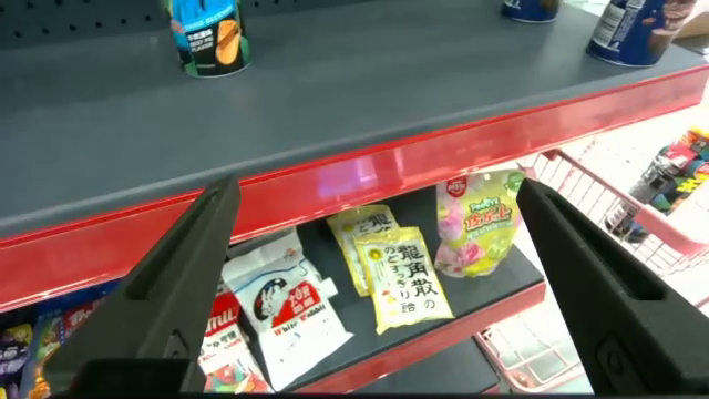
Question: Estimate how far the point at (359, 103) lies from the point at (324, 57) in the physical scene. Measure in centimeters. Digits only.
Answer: 10

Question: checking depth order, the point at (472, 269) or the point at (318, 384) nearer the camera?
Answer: point at (318, 384)

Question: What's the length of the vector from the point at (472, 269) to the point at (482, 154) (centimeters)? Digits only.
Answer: 40

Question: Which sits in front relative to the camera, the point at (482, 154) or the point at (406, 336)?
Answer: point at (482, 154)

